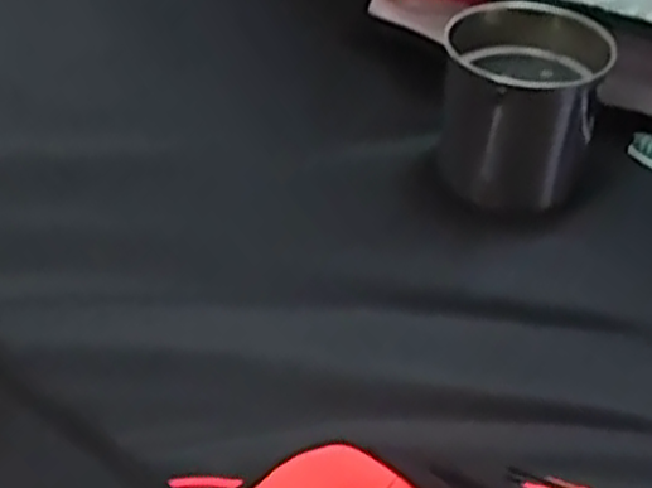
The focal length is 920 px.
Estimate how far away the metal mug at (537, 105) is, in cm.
59.0
